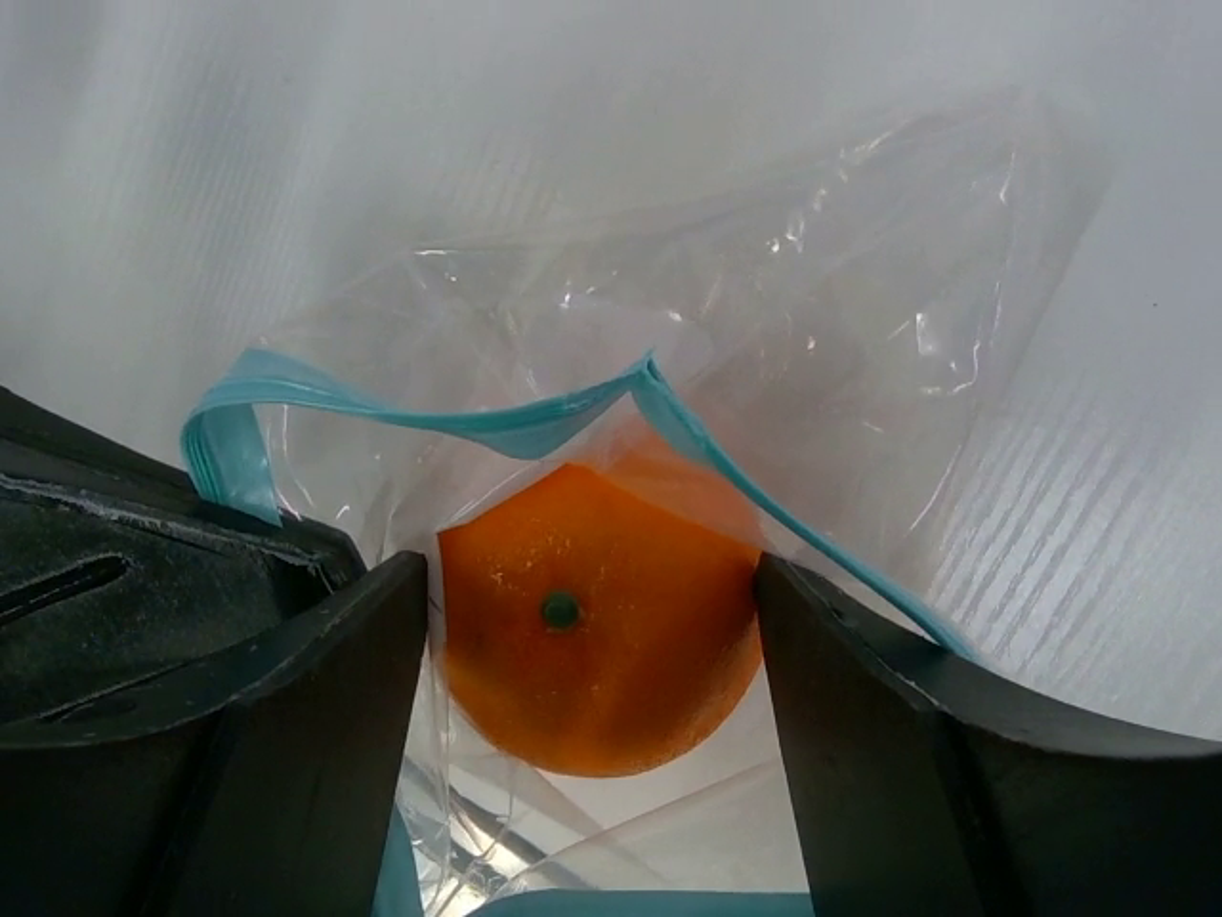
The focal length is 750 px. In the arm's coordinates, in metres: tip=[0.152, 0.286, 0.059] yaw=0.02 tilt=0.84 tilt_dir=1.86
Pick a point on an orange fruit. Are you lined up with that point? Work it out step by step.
Orange fruit: at (604, 635)
Where the gripper would land, going straight down: (592, 566)
Gap right in the image ≈ 0.006 m
Gap up in the image ≈ -0.010 m
Image right, in the arm's axes = (cos(yaw), sin(yaw)) = (cos(0.02), sin(0.02)) = (1.000, 0.020)
Image up, in the arm's axes = (-sin(yaw), cos(yaw)) = (-0.020, 1.000)
Move = gap right · image right + gap up · image up = 0.006 · (1.000, 0.020) + (-0.010) · (-0.020, 1.000) = (0.006, -0.010) m
Target = tip + move = (0.152, 0.286) + (0.006, -0.010) = (0.158, 0.276) m
Distance to move = √(0.006² + (-0.010)²) = 0.012 m
Lined up (within 0.02 m)? 0.012 < 0.02, so yes
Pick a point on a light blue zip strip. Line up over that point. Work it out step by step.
Light blue zip strip: at (222, 440)
Where the gripper would land, going straight down: (592, 566)
Gap right in the image ≈ -0.052 m
Gap up in the image ≈ 0.026 m
Image right, in the arm's axes = (cos(yaw), sin(yaw)) = (cos(0.02), sin(0.02)) = (1.000, 0.020)
Image up, in the arm's axes = (-sin(yaw), cos(yaw)) = (-0.020, 1.000)
Move = gap right · image right + gap up · image up = -0.052 · (1.000, 0.020) + 0.026 · (-0.020, 1.000) = (-0.053, 0.025) m
Target = tip + move = (0.152, 0.286) + (-0.053, 0.025) = (0.099, 0.311) m
Distance to move = √((-0.053)² + 0.025²) = 0.059 m
Already lined up (within 0.02 m)? 0.059 ≥ 0.02, so no
